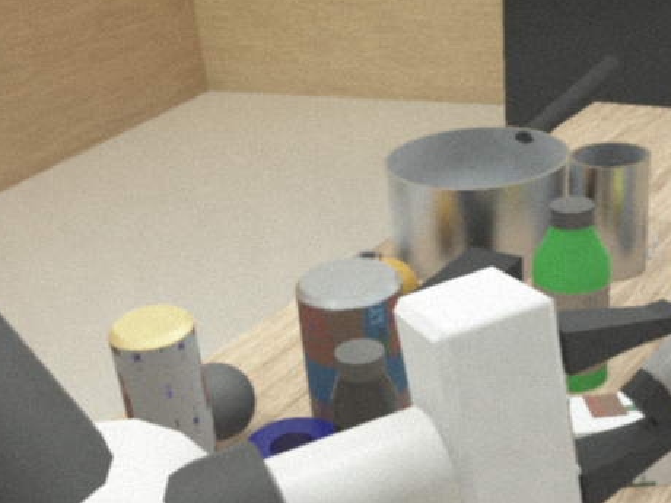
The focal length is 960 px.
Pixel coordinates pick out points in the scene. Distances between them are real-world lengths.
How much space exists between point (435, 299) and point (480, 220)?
0.455 m

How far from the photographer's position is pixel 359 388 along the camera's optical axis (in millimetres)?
570

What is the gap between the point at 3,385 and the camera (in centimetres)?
36.0

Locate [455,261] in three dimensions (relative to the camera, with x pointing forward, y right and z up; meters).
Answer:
(0.802, 0.099, -0.009)

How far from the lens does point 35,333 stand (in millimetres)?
2647

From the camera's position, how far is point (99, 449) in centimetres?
36.9

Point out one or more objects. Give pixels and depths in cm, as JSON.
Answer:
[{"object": "pot", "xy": [482, 162], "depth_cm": 99.0}, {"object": "mug", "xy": [616, 200], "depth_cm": 82.0}]

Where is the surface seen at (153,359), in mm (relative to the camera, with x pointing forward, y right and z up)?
(562, -107, -64)

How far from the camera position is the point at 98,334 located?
8.536 ft

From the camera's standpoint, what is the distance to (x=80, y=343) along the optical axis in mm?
2566

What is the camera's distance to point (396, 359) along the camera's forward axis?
662mm

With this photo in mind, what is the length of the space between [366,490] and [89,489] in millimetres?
107

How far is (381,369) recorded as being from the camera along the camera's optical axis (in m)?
0.572

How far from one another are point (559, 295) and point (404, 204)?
23.2 cm
